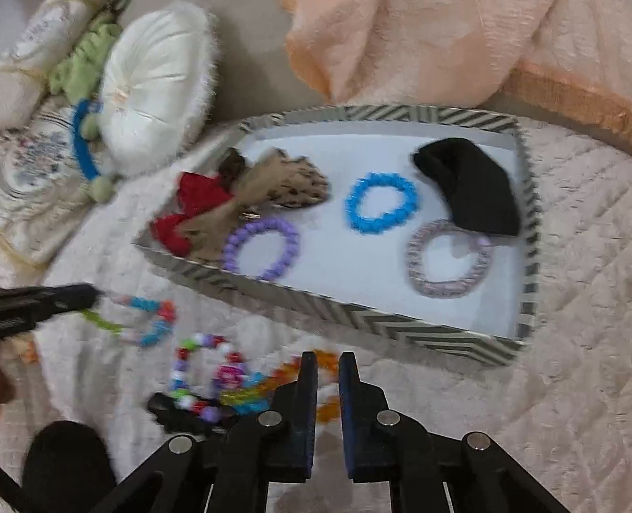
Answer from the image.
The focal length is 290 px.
Operator: Which is closer: the spot at pixel column 387, row 219, the spot at pixel column 449, row 199?
Robot: That would be the spot at pixel column 449, row 199.
Operator: The spot at pixel column 213, row 301 is how far from the spot at pixel column 387, row 219? No need to be exact.
Robot: Somewhere around 15cm.
Operator: Estimate depth: the spot at pixel column 261, row 98. No need to be exact.
Robot: Around 50cm.
